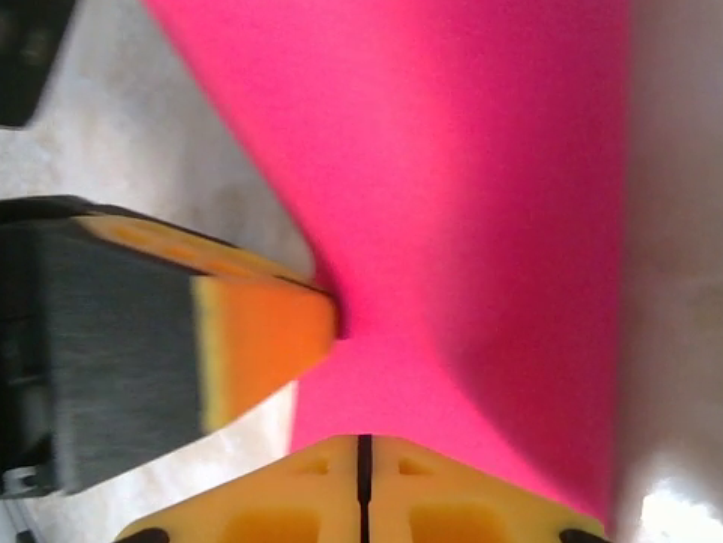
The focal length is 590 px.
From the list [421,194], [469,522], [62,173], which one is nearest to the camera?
[469,522]

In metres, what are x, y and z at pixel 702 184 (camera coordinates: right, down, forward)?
(0.051, -0.013, 0.086)

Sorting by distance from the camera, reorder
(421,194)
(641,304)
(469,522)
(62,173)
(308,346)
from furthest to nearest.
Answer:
1. (62,173)
2. (308,346)
3. (421,194)
4. (641,304)
5. (469,522)

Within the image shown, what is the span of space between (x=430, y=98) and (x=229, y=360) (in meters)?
0.069

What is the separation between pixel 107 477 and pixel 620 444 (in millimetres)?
105

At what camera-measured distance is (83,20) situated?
28.6 centimetres

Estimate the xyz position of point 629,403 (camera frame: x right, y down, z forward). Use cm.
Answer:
(4.5, 2.2, 9.9)

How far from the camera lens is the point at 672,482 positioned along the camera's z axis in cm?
9.5

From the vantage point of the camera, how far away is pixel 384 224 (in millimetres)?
134

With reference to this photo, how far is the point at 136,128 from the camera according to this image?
24.7 centimetres

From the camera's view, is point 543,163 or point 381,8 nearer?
point 543,163

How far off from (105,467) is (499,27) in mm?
120

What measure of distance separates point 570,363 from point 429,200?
1.62 inches

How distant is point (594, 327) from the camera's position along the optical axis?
0.101 m

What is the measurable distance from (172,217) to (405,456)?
0.564 ft

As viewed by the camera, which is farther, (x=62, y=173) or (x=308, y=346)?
(x=62, y=173)

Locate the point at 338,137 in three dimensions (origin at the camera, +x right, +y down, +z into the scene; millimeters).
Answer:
(-5, -32, 141)

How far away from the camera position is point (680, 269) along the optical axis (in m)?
0.090

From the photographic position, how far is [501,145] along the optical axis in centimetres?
10.3

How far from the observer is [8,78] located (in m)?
0.135

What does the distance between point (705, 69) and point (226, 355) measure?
0.335ft

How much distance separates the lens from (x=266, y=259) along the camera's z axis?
6.69 inches

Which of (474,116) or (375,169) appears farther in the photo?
(375,169)
